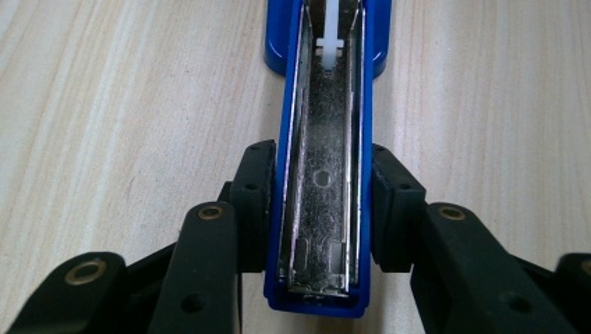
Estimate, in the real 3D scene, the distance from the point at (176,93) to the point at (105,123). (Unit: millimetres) roughly 31 millimetres
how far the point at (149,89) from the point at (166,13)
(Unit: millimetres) About 39 millimetres, straight-line.
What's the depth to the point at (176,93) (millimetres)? About 127 millimetres from the camera.
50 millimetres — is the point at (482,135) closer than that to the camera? No.
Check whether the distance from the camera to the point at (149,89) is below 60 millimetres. No.
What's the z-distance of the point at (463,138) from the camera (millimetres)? That's 120 millimetres.
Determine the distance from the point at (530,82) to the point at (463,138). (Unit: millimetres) 40 millimetres
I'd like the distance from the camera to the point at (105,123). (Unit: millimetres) Looks like 124 millimetres.
